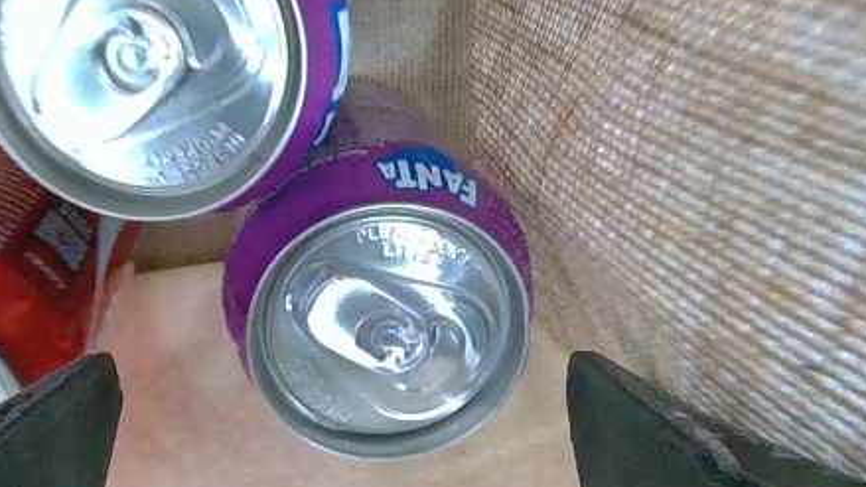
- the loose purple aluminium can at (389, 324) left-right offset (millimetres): right by 9
